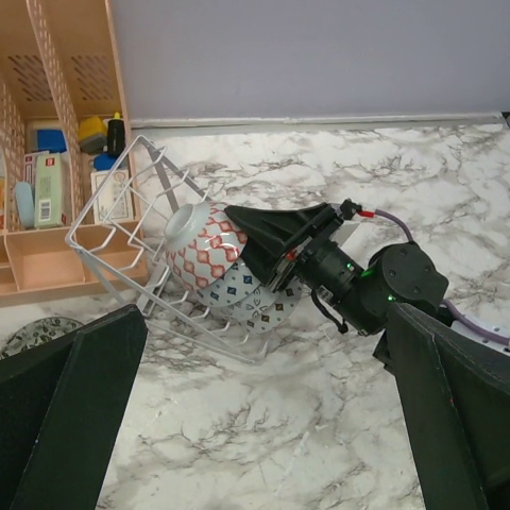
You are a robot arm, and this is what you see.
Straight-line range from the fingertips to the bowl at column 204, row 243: 0.310 m.
